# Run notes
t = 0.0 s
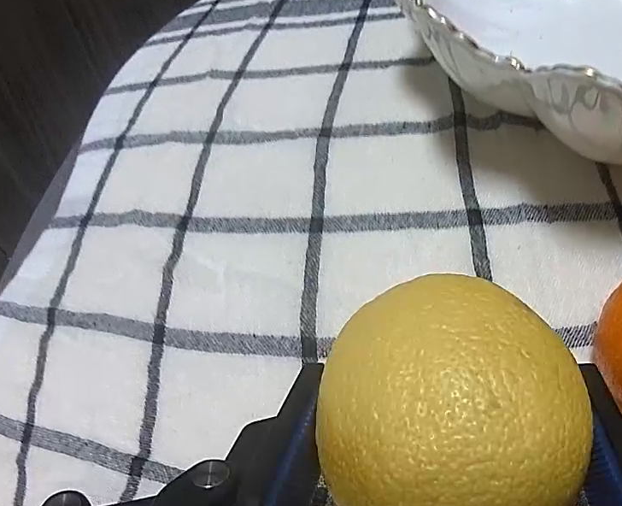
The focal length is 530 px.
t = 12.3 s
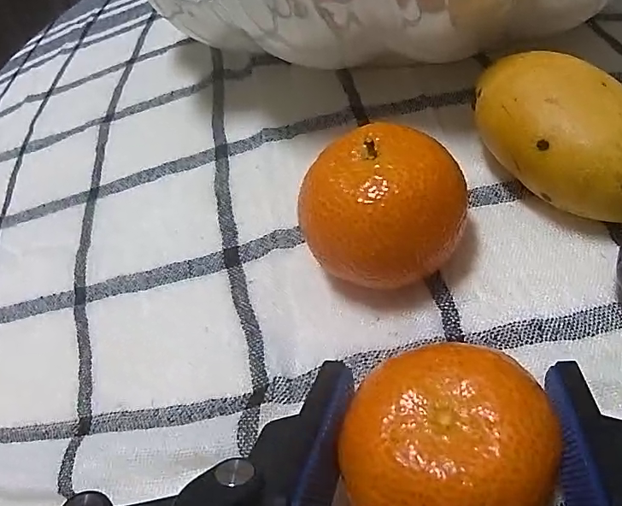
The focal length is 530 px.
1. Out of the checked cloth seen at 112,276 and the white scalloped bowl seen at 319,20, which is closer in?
white scalloped bowl
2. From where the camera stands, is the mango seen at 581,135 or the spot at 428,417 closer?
spot at 428,417
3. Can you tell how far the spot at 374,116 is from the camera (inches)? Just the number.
7.7
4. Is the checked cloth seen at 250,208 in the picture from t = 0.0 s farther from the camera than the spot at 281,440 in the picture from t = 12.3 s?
Yes.
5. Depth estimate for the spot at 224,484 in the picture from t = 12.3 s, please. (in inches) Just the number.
3.1
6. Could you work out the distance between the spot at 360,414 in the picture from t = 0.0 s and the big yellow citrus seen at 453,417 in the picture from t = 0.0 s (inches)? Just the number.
0.6
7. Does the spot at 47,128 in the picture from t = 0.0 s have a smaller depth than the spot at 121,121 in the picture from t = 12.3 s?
No.
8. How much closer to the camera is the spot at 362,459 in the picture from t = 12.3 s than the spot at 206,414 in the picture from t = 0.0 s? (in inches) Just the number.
3.0
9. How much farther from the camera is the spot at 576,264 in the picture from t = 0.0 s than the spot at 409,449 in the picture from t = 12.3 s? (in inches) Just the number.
3.2
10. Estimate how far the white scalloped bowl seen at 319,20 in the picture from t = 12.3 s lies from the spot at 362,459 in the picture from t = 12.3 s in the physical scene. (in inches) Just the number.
5.0
